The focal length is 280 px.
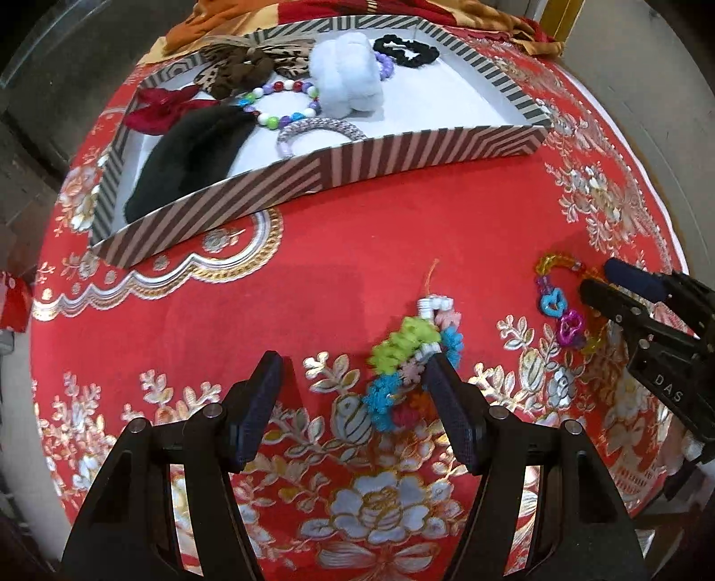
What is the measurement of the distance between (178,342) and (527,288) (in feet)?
0.67

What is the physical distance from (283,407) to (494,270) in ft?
0.45

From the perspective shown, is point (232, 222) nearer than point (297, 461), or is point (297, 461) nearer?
point (297, 461)

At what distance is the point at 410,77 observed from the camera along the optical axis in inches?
7.68

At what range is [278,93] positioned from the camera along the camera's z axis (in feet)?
0.60

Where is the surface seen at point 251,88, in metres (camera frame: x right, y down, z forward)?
(-0.088, -0.177, 0.179)

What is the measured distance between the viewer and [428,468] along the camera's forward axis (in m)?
0.11

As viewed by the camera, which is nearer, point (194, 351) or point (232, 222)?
point (194, 351)

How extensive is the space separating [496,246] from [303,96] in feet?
0.61

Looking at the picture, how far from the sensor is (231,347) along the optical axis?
5.09 inches

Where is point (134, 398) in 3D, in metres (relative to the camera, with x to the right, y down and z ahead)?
(-0.133, 0.065, 0.118)

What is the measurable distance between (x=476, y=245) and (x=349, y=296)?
0.265ft

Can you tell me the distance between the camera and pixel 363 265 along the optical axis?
14.3 centimetres

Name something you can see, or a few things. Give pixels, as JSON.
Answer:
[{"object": "flower bracelet", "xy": [409, 353]}]

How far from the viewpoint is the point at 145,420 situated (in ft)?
0.21

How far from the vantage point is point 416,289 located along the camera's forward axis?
0.460 feet

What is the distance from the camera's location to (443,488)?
4.36 inches

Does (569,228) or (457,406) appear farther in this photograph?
(569,228)
